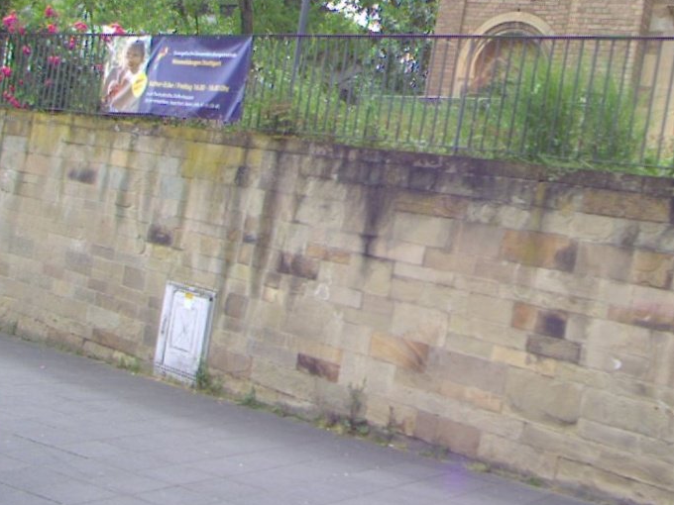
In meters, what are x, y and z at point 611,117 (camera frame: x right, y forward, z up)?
(2.12, 7.42, 1.00)

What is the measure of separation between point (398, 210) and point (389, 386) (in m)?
1.41

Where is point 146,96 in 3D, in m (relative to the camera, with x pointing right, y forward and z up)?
(-2.06, 11.04, 1.64)

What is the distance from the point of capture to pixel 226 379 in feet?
31.1

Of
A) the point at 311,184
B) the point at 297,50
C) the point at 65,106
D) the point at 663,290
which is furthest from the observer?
the point at 65,106

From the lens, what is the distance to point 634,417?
650 cm

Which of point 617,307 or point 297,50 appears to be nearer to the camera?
point 617,307

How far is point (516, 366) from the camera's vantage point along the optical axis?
7.22 metres

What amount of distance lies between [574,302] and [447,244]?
4.12 ft

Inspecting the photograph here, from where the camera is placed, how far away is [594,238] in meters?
6.89

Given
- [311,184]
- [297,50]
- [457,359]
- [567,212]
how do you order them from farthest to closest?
1. [297,50]
2. [311,184]
3. [457,359]
4. [567,212]

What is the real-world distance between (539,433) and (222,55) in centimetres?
529

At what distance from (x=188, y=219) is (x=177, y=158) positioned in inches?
26.1

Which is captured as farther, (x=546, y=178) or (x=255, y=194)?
(x=255, y=194)

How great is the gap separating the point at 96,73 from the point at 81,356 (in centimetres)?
360

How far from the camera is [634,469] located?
6484 millimetres

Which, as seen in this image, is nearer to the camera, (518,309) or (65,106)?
(518,309)

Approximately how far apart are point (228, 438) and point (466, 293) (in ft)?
7.03

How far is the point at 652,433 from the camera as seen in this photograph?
21.0 ft

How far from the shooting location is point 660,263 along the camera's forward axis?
6492 mm

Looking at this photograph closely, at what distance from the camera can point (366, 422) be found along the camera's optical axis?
321 inches

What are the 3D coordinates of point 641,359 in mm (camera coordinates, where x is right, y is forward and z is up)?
(2091, 6519, -706)

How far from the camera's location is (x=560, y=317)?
23.0 feet
